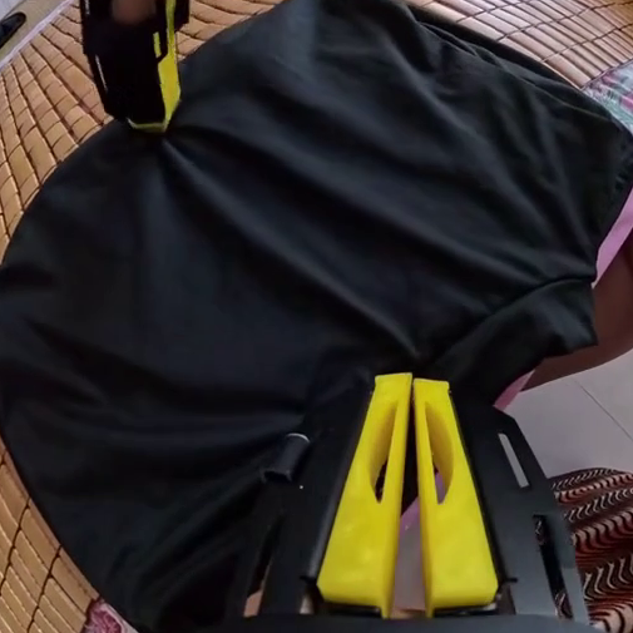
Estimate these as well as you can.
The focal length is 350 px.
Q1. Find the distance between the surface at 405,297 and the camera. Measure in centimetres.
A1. ~17.1 cm.

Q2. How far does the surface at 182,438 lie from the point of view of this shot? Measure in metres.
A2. ~0.161 m.

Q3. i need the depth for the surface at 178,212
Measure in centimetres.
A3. ~19.8 cm.

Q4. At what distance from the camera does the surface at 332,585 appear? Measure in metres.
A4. ~0.055 m.

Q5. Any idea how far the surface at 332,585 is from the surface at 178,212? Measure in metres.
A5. ~0.198 m.

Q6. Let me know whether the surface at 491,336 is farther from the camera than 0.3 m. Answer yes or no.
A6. No.

